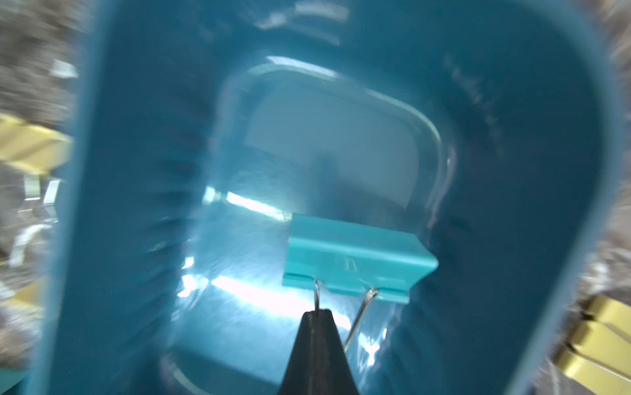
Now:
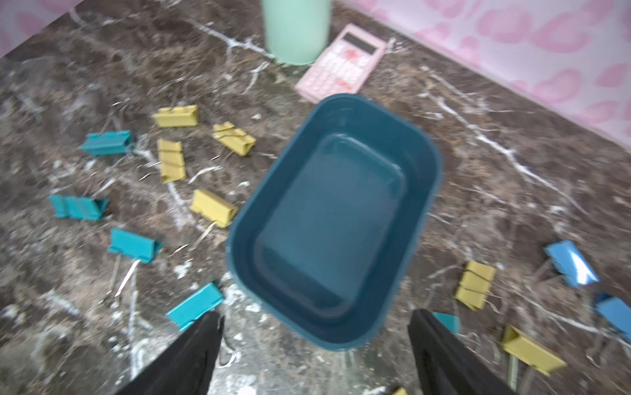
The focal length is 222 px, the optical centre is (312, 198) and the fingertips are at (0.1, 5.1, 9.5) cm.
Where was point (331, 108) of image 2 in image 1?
out of view
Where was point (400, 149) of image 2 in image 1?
[444, 67]
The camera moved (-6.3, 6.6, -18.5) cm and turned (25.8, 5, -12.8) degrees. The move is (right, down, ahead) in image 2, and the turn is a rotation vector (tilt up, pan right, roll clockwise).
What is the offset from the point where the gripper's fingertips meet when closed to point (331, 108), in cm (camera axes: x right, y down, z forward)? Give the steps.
Same point in image 1: out of view, so can't triangulate
Estimated depth: about 28.6 cm
Right of the camera: about 2.4 cm
Down from the camera: about -10.8 cm
From the fingertips = (right, down, depth) - fingertips = (2.4, -10.8, 28.6) - (0.1, 5.1, 9.5) = (2.3, -15.9, 19.1) cm
Would the fingertips close on that exact spot? no
